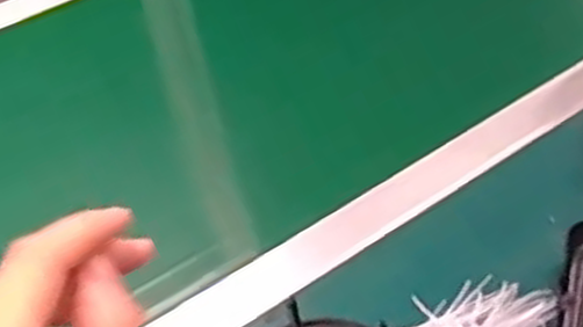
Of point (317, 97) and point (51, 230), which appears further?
point (317, 97)

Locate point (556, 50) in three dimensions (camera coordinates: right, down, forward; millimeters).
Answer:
(370, -159, 1253)

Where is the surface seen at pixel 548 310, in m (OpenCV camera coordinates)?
(0.152, 0.088, 0.535)

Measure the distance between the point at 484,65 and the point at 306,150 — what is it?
1.220ft

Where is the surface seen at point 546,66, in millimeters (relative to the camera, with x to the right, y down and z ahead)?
(365, -139, 1290)

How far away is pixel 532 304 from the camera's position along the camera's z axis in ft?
1.807

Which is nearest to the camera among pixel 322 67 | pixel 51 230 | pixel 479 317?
pixel 51 230

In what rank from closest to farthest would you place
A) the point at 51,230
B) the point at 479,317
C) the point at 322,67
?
1. the point at 51,230
2. the point at 479,317
3. the point at 322,67

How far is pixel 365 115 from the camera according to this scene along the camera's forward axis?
151.3cm

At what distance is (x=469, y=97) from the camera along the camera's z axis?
141.0 centimetres

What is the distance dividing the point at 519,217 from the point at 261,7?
2.915 feet

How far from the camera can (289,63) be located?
4.902 feet

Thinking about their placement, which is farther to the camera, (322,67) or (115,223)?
(322,67)

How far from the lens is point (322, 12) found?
141.0 centimetres

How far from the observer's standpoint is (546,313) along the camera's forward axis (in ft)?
1.755

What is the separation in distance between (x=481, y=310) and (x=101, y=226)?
30.7 centimetres

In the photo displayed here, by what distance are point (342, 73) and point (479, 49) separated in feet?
0.776

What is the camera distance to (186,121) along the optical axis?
115.3 centimetres

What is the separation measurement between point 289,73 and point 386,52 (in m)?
0.173

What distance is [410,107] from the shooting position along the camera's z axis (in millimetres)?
1470

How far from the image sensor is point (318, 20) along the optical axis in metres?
1.424

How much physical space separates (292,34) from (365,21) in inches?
5.01
